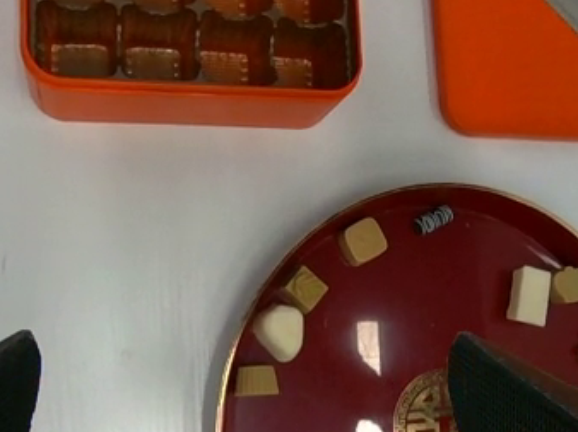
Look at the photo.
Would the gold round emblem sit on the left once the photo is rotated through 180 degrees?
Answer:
yes
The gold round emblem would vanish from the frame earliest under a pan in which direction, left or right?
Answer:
left
